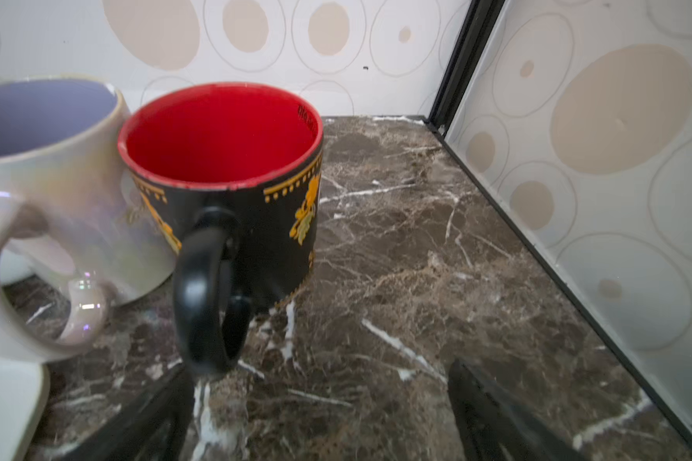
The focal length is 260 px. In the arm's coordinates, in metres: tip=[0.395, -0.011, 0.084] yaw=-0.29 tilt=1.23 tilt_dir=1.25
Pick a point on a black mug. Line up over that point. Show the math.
Black mug: at (222, 146)
Spot straight below the gripper: (310, 418)
Error right in the picture ≈ -0.068 m
Error up in the picture ≈ 0.135 m
Picture right, in the arm's axes = (cos(yaw), sin(yaw)) = (cos(-0.29), sin(-0.29)) = (0.958, -0.286)
Picture up, in the arm's axes = (-sin(yaw), cos(yaw)) = (0.286, 0.958)
Move = error right * picture right + error up * picture up = -0.068 * (0.958, -0.286) + 0.135 * (0.286, 0.958) = (-0.027, 0.149) m
New position = tip + move = (0.395, -0.011) + (-0.027, 0.149) = (0.368, 0.138) m
Distance to move = sqrt((-0.027)^2 + 0.149^2) = 0.151 m
Lined up already (within 0.02 m)? 0.151 >= 0.02, so no
